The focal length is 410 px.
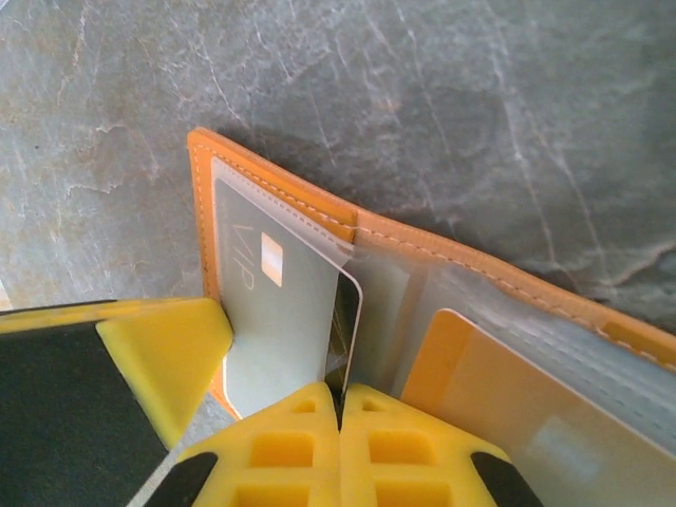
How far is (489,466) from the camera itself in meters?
0.059

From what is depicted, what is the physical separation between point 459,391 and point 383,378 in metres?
0.017

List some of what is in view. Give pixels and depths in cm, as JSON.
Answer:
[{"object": "orange card", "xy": [496, 391], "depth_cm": 6.6}]

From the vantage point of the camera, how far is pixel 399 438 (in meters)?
0.069

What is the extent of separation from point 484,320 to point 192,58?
0.309 feet

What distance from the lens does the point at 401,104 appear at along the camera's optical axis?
7.2 centimetres

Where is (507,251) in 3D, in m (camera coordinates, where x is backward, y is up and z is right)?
(-0.069, 0.000, 0.028)

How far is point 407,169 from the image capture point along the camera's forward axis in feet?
0.249

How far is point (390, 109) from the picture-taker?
0.074 metres

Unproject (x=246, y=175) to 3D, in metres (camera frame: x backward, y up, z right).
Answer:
(-0.095, 0.017, -0.022)

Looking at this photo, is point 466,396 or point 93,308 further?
point 93,308

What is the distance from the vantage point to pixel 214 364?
0.117 metres

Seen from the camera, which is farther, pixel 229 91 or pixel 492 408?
pixel 229 91

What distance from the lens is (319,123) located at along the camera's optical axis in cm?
8.5

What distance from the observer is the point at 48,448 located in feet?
0.278

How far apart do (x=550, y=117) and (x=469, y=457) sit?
0.051 m

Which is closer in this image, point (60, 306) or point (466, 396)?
point (466, 396)

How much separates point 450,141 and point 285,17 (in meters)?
0.043
